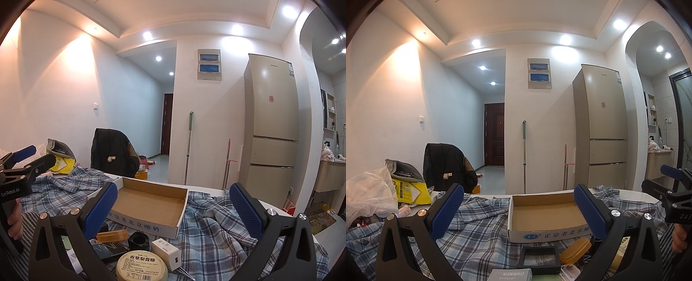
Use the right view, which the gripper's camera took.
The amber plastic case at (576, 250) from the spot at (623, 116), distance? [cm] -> It comes to 149.9 cm.
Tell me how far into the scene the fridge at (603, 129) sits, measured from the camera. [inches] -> Roughly 45.0 in.
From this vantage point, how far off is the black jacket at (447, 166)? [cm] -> It's about 129.7 cm away.
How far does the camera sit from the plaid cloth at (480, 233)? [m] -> About 0.266 m.
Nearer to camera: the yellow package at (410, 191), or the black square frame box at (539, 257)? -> The black square frame box is nearer the lens.
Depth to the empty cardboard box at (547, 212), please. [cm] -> Close to 36.8 cm.
